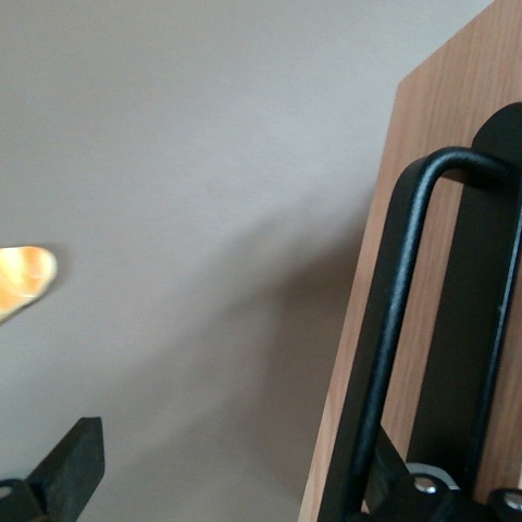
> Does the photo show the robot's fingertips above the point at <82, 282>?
no
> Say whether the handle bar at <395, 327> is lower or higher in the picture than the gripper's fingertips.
higher
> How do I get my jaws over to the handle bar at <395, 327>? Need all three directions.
50 mm to the right, then 43 mm up, then 41 mm back
